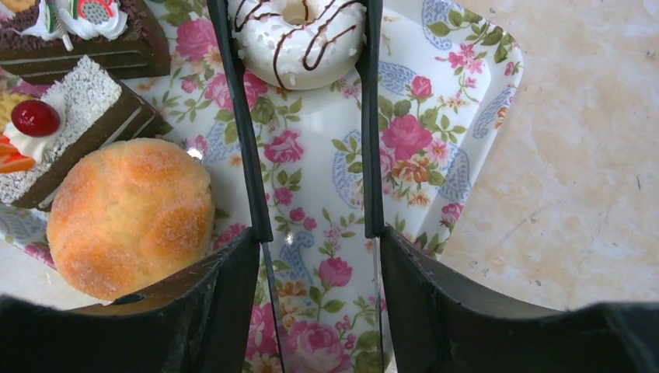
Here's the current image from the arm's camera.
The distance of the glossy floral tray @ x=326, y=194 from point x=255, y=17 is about 3 inches.
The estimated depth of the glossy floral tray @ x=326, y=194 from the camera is 7 inches.
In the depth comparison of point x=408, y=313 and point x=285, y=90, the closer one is point x=408, y=313.
